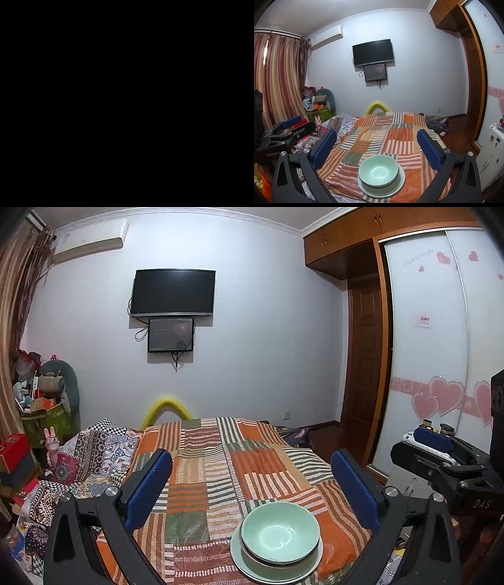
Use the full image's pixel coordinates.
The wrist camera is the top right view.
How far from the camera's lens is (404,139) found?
1.812 feet

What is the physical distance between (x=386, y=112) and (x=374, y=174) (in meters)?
0.81

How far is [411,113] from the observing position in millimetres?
1010

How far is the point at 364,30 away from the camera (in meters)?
1.52

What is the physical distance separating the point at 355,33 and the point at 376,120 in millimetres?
1750

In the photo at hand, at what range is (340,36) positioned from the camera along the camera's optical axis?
1.58 m

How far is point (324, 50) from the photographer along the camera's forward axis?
67.78 inches

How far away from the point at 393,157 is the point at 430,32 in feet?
7.18

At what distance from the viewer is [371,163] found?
34.3cm

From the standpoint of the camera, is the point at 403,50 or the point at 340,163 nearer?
the point at 340,163

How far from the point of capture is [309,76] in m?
1.91

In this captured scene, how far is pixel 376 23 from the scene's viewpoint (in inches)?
56.67

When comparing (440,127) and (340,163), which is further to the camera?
(440,127)

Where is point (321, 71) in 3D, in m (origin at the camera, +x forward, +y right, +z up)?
(1.841, -1.226, 0.736)

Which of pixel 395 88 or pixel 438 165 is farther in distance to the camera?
pixel 395 88

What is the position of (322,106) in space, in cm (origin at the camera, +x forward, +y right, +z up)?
(170.5, -106.5, -4.8)

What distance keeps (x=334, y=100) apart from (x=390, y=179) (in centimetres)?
197.3
